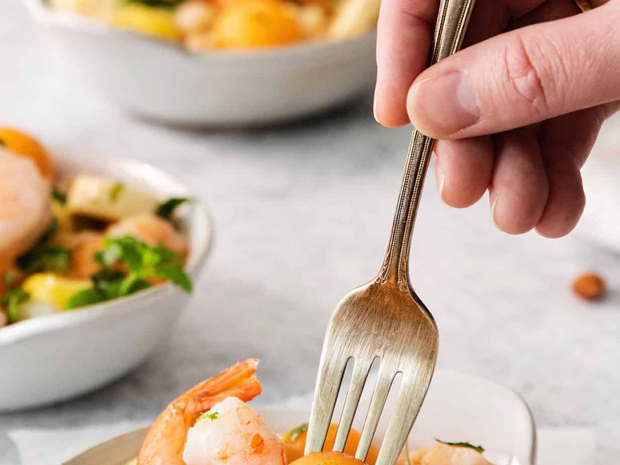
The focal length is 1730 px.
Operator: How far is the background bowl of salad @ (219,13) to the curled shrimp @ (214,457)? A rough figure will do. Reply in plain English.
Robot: approx 396 mm
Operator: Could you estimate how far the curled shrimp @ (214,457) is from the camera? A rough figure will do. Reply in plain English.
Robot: Roughly 412 mm from the viewpoint.
